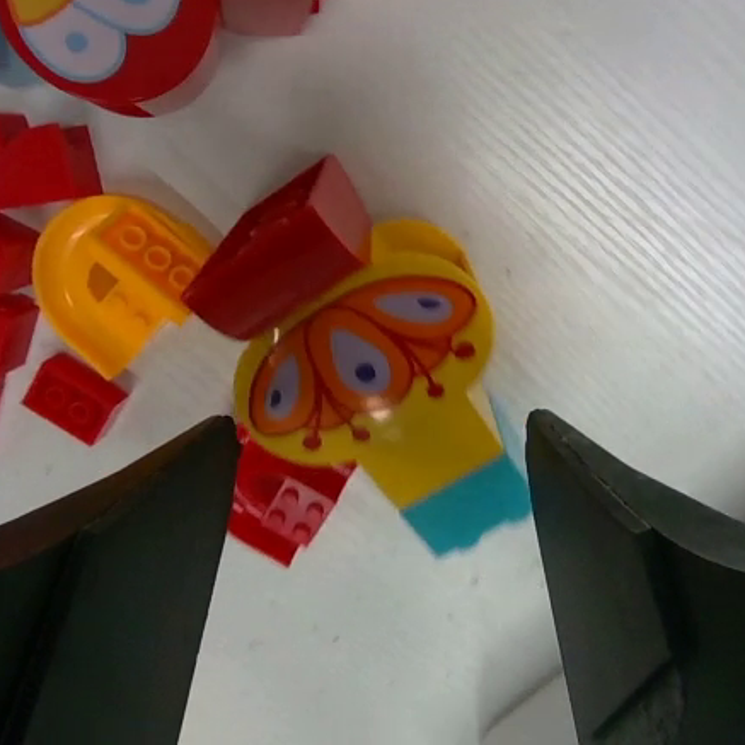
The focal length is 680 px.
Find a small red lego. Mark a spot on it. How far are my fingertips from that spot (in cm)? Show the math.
Where the fingertips would meet: pixel (380, 428), depth ~ 14.9 cm
Small red lego: pixel (69, 394), depth ~ 19.1 cm
Forward = object depth - fingertip depth = 19.1 - 14.9 = 4.2 cm
Right of the fingertips ~ -9.1 cm
Down from the fingertips ~ -0.4 cm
Total distance = sqrt(forward**2 + right**2 + down**2) = sqrt(4.2**2 + (-9.1)**2 + (-0.4)**2) = 10.0 cm
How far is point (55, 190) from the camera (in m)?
0.171
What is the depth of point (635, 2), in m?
0.164
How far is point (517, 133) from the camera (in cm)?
17.4
